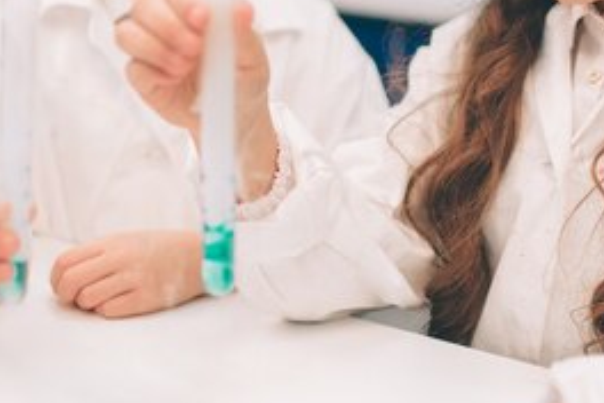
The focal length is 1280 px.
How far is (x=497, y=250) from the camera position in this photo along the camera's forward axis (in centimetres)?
120

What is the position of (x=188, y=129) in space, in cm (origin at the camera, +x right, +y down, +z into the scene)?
(-8, -5, 88)

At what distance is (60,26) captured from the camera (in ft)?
4.81

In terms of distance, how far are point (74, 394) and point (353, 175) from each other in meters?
0.39

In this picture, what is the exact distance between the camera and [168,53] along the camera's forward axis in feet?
2.44

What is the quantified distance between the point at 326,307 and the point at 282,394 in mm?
128

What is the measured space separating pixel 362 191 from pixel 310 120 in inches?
14.9

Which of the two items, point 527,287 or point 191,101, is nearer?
point 191,101

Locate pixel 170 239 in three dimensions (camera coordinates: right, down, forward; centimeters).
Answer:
(-11, 3, 107)

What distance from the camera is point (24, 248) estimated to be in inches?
30.6

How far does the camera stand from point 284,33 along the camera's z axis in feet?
4.91

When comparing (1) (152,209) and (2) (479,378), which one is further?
(1) (152,209)

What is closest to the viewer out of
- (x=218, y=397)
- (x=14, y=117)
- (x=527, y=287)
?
(x=14, y=117)

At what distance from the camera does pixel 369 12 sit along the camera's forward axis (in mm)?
2430

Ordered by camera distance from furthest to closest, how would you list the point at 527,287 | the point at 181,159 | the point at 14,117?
1. the point at 181,159
2. the point at 527,287
3. the point at 14,117

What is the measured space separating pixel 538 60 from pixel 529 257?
0.19 meters

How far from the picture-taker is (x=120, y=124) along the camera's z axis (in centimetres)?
148

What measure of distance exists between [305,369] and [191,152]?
302mm

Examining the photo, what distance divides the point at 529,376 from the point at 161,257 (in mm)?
314

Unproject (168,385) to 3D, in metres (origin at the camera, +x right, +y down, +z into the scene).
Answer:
(-0.09, 0.13, 0.92)

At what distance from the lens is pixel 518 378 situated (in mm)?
924

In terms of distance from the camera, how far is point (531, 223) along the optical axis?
1.15 m
